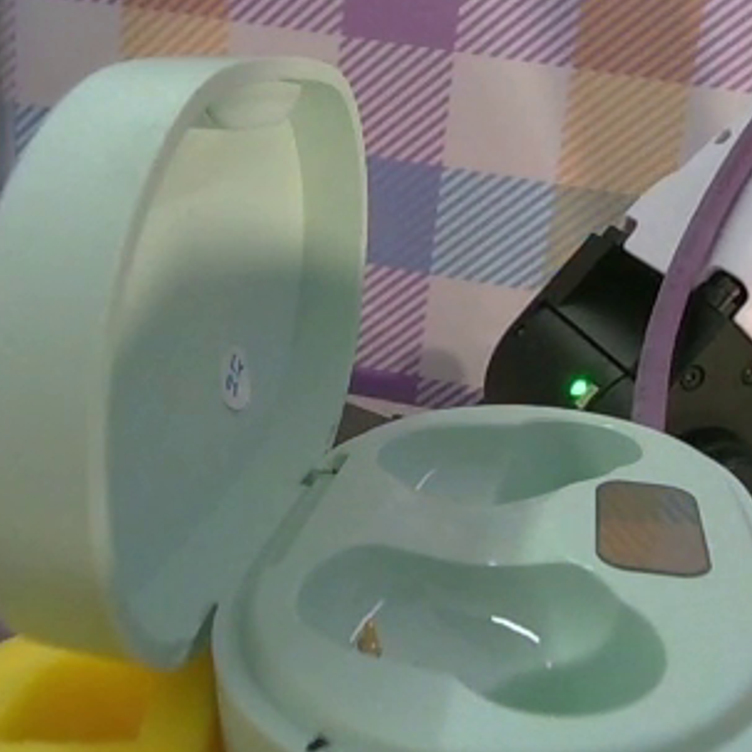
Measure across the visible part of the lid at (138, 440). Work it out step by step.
Physical size ≈ 3.7 cm
Opposite edges: (96, 650), (214, 61)
Size in pixels = √((214 - 96)² + (650 - 61)²) = 601 px
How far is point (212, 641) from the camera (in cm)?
6.4
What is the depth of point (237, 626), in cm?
6.6
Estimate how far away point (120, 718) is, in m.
0.067
